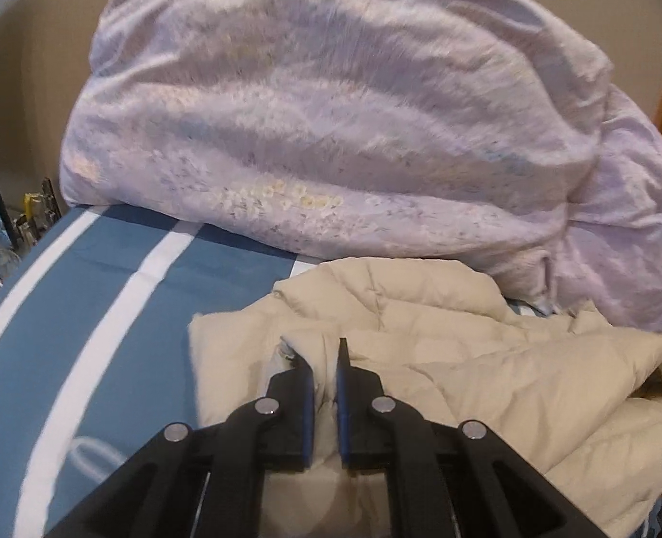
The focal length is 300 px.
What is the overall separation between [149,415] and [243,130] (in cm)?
22.6

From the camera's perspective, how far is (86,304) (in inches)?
7.05

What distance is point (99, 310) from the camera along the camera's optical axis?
0.591ft

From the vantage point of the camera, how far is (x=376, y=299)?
0.634 ft

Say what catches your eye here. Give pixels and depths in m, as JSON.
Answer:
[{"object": "large lilac flowered duvet", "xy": [326, 131], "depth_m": 0.224}, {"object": "cream quilted puffer jacket", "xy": [446, 347], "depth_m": 0.173}]

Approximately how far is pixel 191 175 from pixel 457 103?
0.237 m

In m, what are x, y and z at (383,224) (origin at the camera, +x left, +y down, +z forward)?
(-0.045, -0.038, 0.250)

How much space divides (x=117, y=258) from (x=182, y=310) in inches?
3.68

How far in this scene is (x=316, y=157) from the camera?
235mm

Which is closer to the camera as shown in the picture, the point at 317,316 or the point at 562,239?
the point at 317,316

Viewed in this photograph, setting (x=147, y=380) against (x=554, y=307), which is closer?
(x=147, y=380)

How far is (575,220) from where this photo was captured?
11.08 inches

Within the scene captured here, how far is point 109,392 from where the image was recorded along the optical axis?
14.2 cm

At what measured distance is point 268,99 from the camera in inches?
8.54

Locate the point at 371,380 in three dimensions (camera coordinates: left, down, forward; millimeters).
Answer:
(-13, 35, 88)

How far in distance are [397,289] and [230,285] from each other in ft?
0.433

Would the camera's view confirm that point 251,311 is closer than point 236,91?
Yes

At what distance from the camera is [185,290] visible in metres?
0.217
